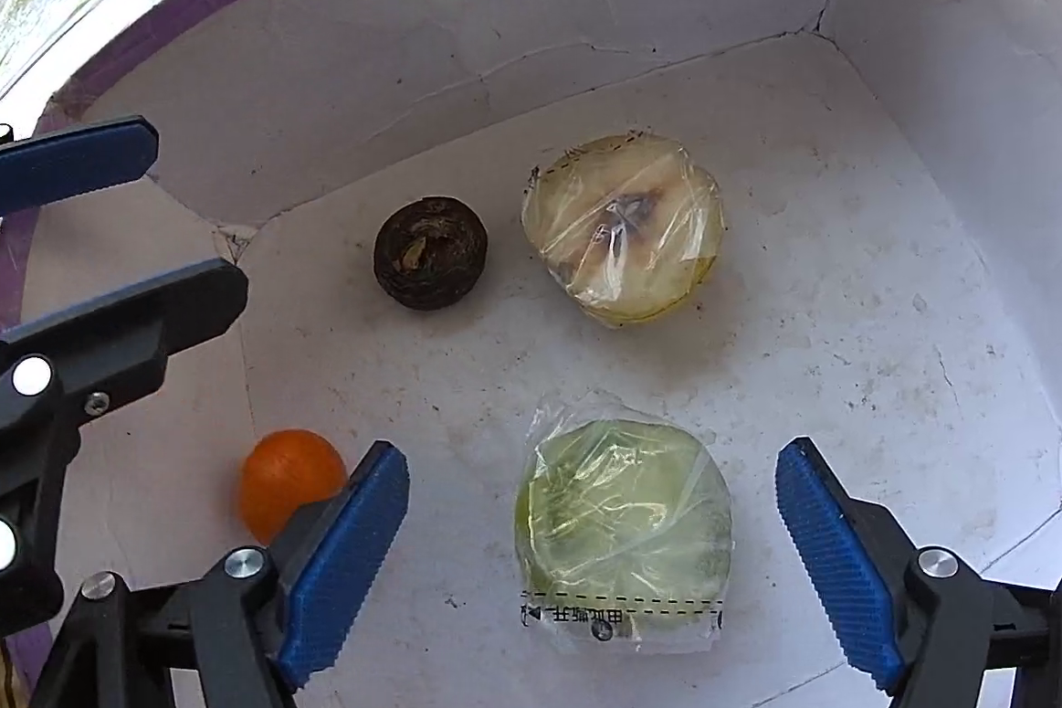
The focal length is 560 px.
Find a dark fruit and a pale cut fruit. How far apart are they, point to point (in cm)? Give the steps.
Dark fruit: at (431, 248), depth ≈ 17.8 cm
Pale cut fruit: at (624, 219), depth ≈ 16.7 cm
Offset across the image ≈ 6.3 cm
Depth offset = 17.8 - 16.7 = 1.1 cm
Total distance = √(offset across the image² + depth offset²) = √(6.3² + 1.1²) = 6.4 cm
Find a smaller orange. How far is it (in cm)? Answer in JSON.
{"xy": [294, 466], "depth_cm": 14.7}
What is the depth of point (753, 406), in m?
0.178
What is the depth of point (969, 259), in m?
0.189
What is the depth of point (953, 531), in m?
0.157
